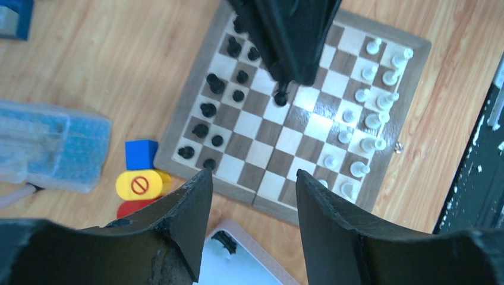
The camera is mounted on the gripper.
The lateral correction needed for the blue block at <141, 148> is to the left.
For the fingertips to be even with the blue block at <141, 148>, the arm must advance 127 mm.
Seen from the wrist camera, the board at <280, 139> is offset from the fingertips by 32 mm right.
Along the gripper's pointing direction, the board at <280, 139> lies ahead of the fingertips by 136 mm.
